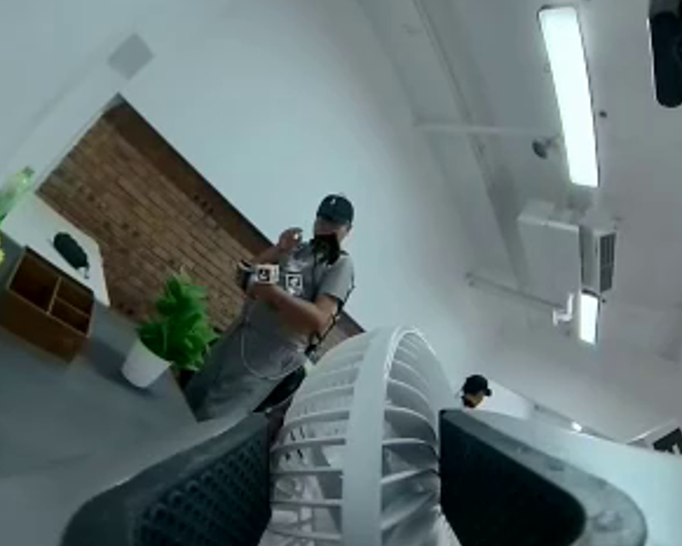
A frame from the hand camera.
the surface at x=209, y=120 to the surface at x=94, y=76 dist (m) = 0.77
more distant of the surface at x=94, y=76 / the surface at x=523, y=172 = surface at x=523, y=172
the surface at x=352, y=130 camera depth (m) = 2.82
